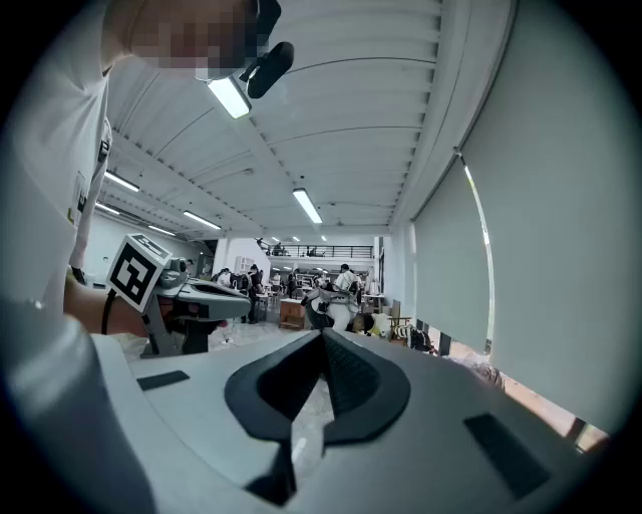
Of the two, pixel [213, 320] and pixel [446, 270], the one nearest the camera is pixel [213, 320].
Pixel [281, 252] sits five hundred eleven centimetres from the camera.
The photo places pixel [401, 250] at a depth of two hundred eighty-four centimetres.
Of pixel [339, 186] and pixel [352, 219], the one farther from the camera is pixel [352, 219].
